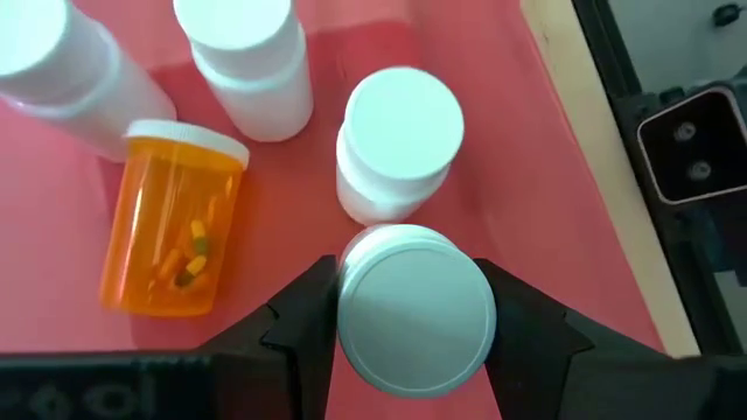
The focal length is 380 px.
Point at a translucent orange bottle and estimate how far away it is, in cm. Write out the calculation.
Location: (188, 161)
Opposite edges: (158, 315), (191, 125)
Span in pixels = sqrt((191 - 158)**2 + (315 - 125)**2) = 193 px
Actual span ~ 6.8 cm
Depth = focal length * actual span / span in pixels = 380 * 6.8 / 193 = 13.4 cm
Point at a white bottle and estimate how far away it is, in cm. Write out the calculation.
Location: (74, 82)
Opposite edges: (45, 120), (108, 31)
Span in pixels = sqrt((108 - 45)**2 + (120 - 31)**2) = 109 px
Actual span ~ 3.6 cm
Depth = focal length * actual span / span in pixels = 380 * 3.6 / 109 = 12.6 cm
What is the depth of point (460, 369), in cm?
8.2
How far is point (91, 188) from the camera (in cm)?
16.9
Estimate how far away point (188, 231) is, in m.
0.140
